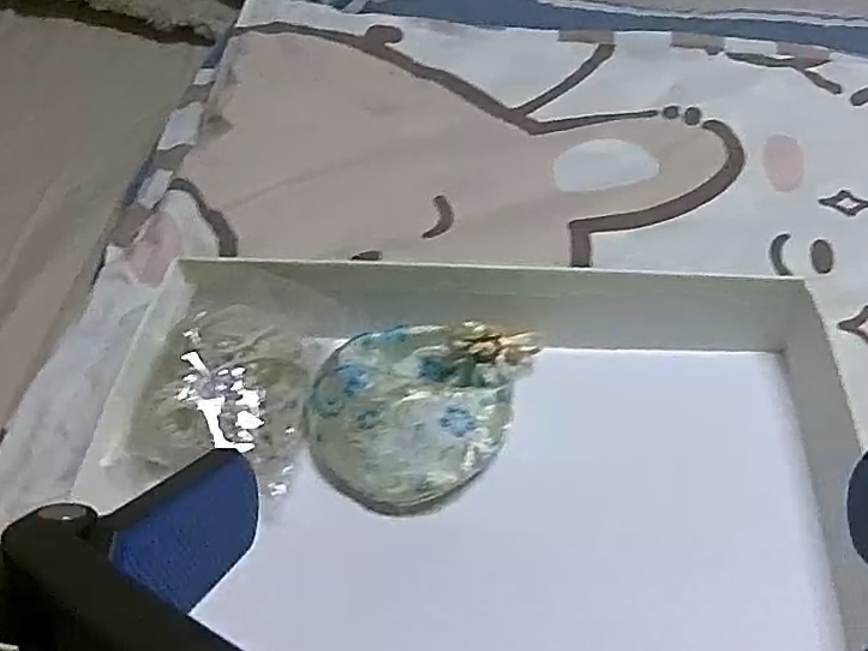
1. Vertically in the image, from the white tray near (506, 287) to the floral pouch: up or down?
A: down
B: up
A
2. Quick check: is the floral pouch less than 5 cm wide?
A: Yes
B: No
B
